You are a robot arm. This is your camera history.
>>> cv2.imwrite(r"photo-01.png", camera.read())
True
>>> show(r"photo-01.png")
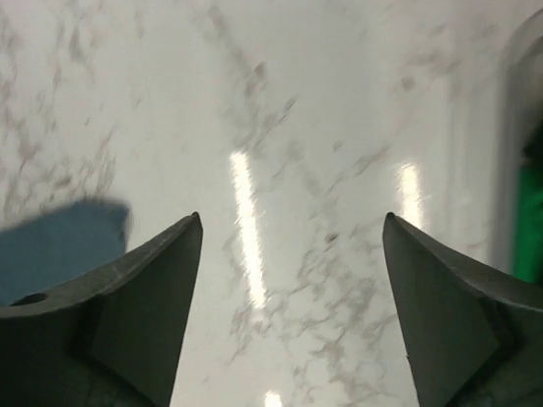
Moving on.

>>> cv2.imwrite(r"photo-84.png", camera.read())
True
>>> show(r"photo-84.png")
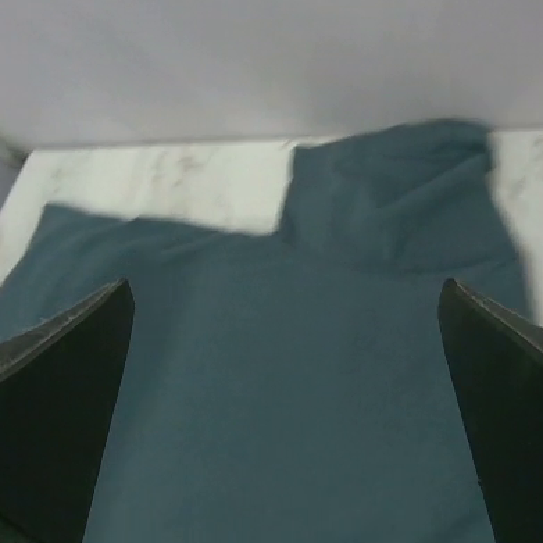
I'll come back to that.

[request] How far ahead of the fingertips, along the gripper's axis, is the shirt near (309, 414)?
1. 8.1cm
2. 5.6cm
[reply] 1
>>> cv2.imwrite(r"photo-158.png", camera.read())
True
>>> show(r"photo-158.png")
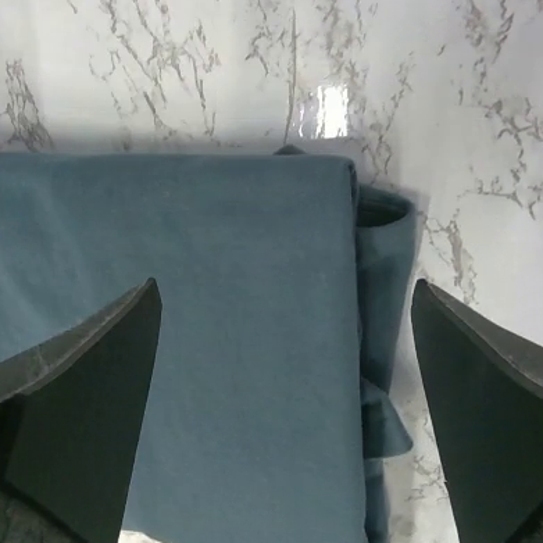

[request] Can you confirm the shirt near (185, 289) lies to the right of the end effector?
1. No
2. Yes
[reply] 1
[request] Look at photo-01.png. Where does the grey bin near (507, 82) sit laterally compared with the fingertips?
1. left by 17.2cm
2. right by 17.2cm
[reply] 2
